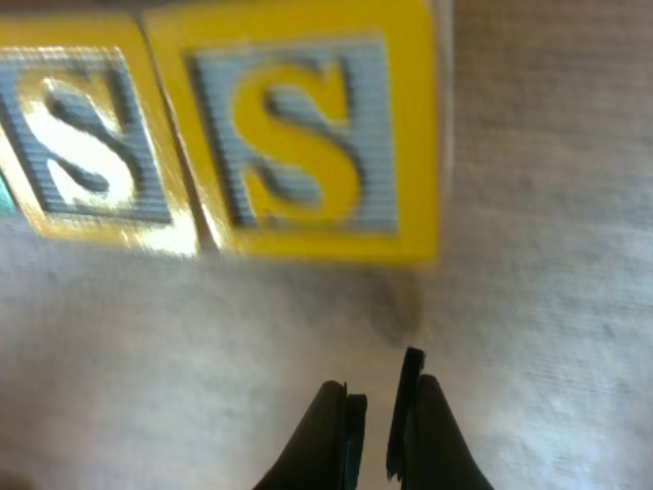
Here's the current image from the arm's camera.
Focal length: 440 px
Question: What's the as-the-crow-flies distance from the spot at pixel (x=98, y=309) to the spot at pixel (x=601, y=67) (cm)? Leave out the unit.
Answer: 13.4

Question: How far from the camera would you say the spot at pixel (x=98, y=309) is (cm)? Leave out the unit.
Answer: 13.0

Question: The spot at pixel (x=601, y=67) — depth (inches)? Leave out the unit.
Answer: 2.5

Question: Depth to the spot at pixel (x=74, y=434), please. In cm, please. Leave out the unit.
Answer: 18.1

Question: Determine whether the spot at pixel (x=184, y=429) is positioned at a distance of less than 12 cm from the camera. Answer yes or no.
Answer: no

